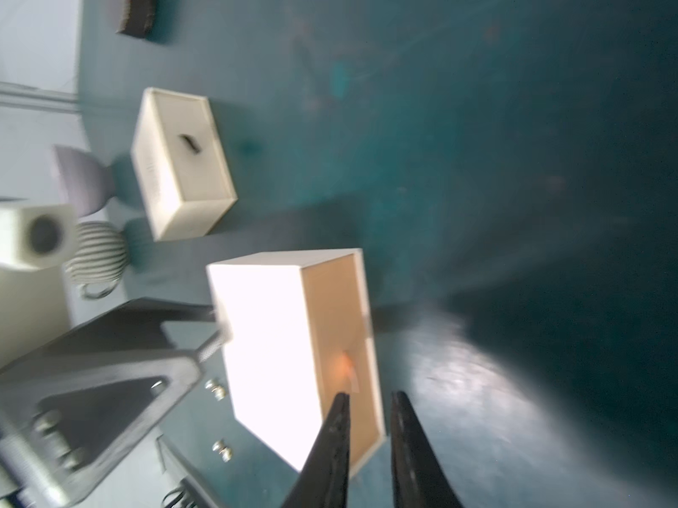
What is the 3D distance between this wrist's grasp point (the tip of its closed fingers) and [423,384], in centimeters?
4.1

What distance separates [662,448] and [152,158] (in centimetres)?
30.0

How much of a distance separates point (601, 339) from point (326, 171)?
125 millimetres

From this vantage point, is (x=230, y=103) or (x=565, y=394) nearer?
(x=565, y=394)

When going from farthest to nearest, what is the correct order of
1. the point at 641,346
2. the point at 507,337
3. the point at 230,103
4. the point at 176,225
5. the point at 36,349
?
the point at 176,225, the point at 230,103, the point at 36,349, the point at 507,337, the point at 641,346

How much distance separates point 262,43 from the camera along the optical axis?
17.2 cm

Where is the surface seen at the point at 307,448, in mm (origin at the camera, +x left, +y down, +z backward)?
(14, 82, -131)

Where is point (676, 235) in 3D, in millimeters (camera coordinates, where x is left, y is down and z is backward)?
(-82, -4, -63)

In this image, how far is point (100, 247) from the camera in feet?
1.745

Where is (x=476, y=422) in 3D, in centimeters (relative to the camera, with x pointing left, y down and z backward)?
(-5.4, 6.1, -10.8)

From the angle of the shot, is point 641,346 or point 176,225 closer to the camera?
point 641,346

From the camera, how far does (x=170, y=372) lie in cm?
15.6

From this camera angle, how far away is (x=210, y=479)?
0.399 m

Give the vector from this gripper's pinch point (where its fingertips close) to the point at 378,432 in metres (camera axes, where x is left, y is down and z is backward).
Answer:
(-0.012, 0.034, -0.047)

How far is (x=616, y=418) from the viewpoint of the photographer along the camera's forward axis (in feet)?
0.249

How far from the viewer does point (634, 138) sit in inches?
2.59

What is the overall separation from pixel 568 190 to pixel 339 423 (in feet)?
0.301

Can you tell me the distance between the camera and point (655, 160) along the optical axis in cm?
6.4

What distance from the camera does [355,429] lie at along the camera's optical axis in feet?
0.430

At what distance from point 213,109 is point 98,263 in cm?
46.7

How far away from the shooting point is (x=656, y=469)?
71 mm

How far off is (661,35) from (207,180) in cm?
22.8

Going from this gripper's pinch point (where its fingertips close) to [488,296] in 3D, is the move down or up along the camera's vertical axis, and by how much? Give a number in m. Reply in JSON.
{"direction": "up", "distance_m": 0.035}

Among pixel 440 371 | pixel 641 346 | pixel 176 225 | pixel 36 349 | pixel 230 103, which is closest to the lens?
pixel 641 346

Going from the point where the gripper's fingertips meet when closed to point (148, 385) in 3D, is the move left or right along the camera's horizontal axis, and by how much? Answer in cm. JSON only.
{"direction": "left", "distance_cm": 10.8}

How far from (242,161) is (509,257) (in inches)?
7.17
